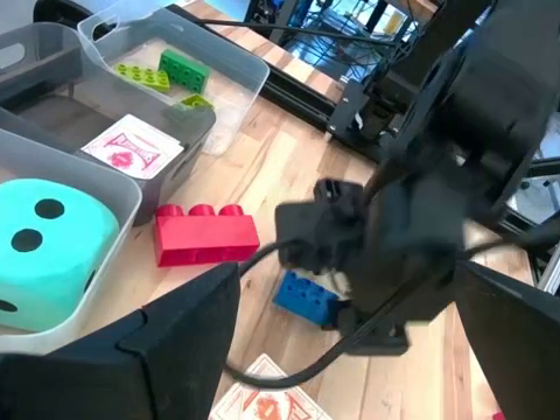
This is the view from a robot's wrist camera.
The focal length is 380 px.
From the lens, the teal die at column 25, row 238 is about 254 millimetres away.
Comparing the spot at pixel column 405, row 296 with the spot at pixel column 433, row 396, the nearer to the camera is the spot at pixel column 405, row 296.
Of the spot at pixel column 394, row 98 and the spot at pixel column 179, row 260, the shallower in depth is the spot at pixel column 179, row 260.
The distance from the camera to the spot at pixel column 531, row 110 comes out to 203 millimetres.
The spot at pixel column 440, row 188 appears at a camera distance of 212 millimetres.
